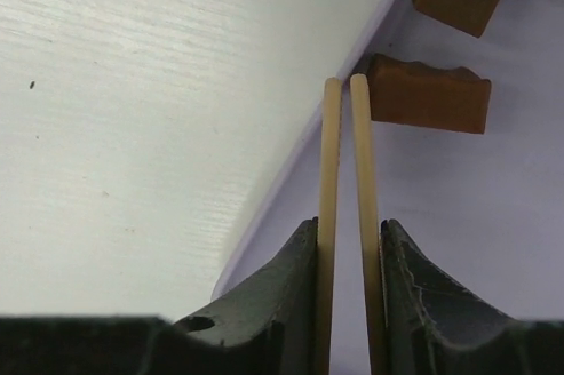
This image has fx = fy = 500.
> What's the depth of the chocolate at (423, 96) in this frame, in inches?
Maybe 5.5 inches.
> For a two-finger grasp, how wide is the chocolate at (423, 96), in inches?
About 0.6 inches, judging by the image.
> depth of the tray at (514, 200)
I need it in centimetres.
18.2 centimetres.
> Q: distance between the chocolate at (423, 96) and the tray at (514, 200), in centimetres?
roughly 6.6 centimetres
